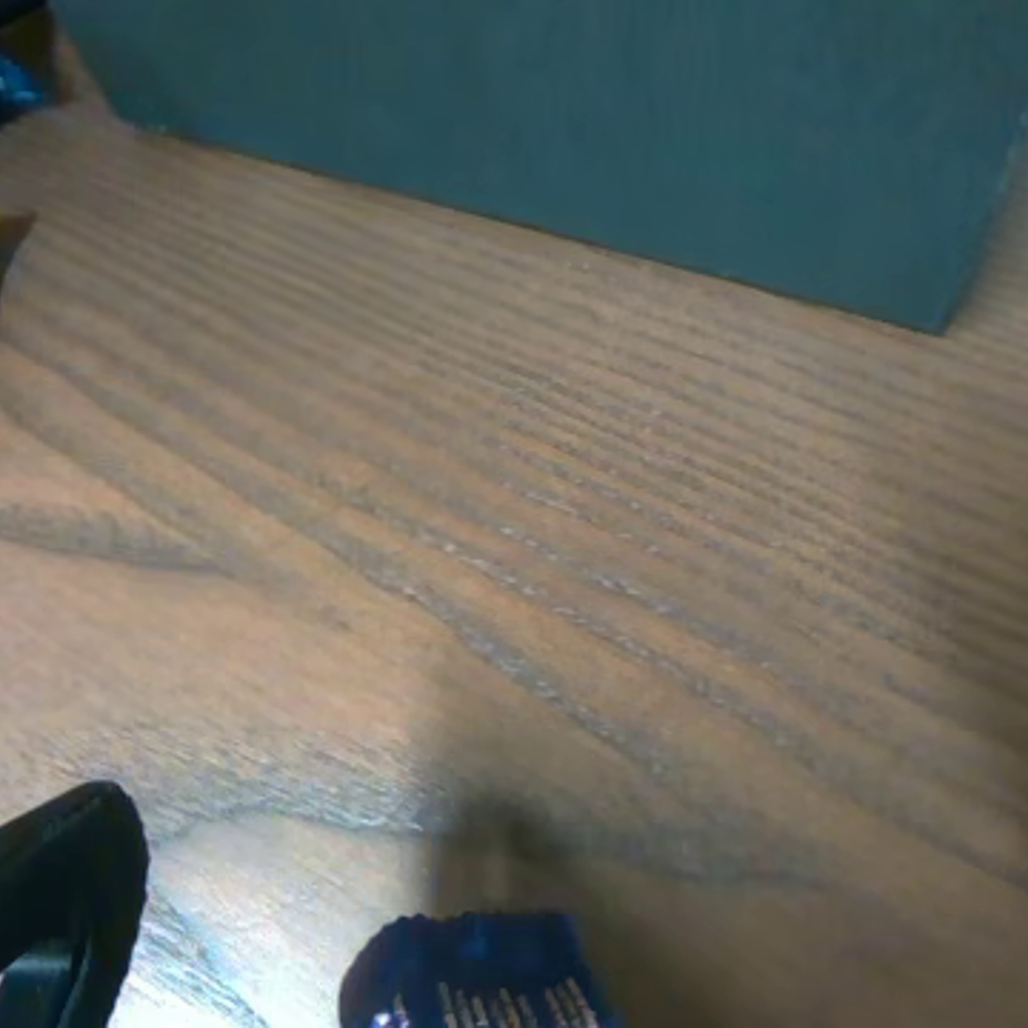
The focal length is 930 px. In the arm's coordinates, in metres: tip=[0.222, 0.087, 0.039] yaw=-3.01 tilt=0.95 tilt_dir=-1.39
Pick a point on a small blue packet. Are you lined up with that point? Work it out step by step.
Small blue packet: at (481, 969)
Going straight down, the gripper lands at: (605, 909)
Error right in the picture ≈ -0.015 m
Error up in the picture ≈ -0.010 m
Picture right, in the arm's axes = (cos(yaw), sin(yaw)) = (cos(-3.01), sin(-3.01)) = (-0.991, -0.131)
Picture up, in the arm's axes = (-sin(yaw), cos(yaw)) = (0.131, -0.991)
Move = error right × picture right + error up × picture up = -0.015 × (-0.991, -0.131) + (-0.010) × (0.131, -0.991) = (0.014, 0.012) m
New position = tip + move = (0.222, 0.087) + (0.014, 0.012) = (0.236, 0.099) m
Distance to move = √(0.014² + 0.012²) = 0.018 m
Lined up (within 0.02 m)? 0.018 < 0.02, so yes
